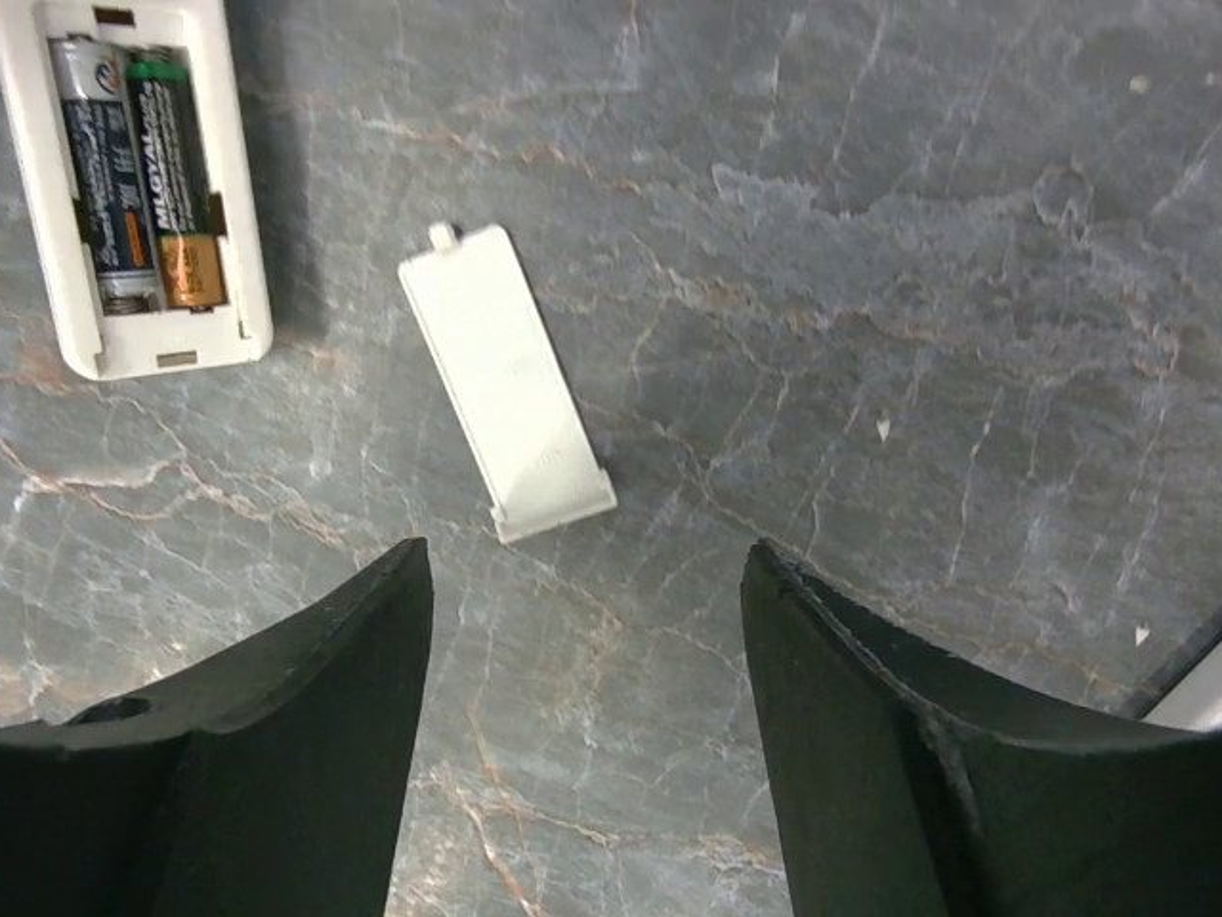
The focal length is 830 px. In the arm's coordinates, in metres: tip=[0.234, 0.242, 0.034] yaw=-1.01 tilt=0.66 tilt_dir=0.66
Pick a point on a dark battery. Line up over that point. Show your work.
Dark battery: pixel (157, 77)
Going straight down, the gripper lands at: (597, 510)
Gap right in the picture ≈ -0.078 m
Gap up in the picture ≈ 0.084 m
Picture right, in the arm's axes = (cos(yaw), sin(yaw)) = (cos(-1.01), sin(-1.01)) = (0.532, -0.847)
Picture up, in the arm's axes = (-sin(yaw), cos(yaw)) = (0.847, 0.532)
Move = gap right × picture right + gap up × picture up = -0.078 × (0.532, -0.847) + 0.084 × (0.847, 0.532) = (0.030, 0.111) m
Target = tip + move = (0.234, 0.242) + (0.030, 0.111) = (0.264, 0.353) m
Distance to move = √(0.030² + 0.111²) = 0.115 m
Lined up already (within 0.02 m)? 0.115 ≥ 0.02, so no
